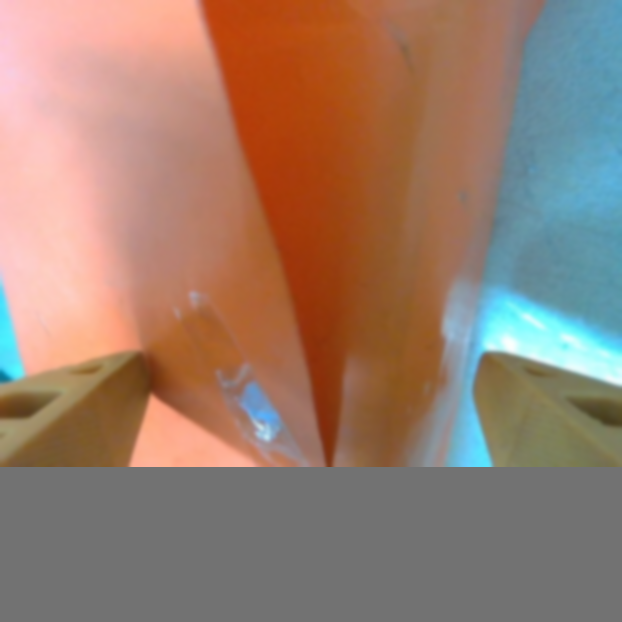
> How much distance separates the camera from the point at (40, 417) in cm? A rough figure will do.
Along the camera's viewing axis, the point at (40, 417) is 6 cm out.
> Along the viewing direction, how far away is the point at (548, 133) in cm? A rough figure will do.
From the viewpoint of this photo, the point at (548, 133) is 10 cm away.
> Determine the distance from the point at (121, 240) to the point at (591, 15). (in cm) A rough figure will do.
The direct distance between the point at (121, 240) and the point at (591, 15) works out to 12 cm.
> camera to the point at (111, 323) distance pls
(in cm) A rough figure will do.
From where the picture was taken, the point at (111, 323) is about 10 cm away.
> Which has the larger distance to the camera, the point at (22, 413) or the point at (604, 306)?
Between the point at (22, 413) and the point at (604, 306), the one lying at greater depth is the point at (604, 306).
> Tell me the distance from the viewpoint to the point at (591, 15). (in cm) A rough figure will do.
The camera sees the point at (591, 15) at a depth of 9 cm.
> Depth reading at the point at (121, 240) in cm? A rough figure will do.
The camera depth at the point at (121, 240) is 9 cm.
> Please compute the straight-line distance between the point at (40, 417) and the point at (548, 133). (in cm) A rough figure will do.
The actual distance between the point at (40, 417) and the point at (548, 133) is close to 12 cm.
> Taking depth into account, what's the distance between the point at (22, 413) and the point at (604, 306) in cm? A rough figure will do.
Straight-line distance, the point at (22, 413) to the point at (604, 306): 14 cm.
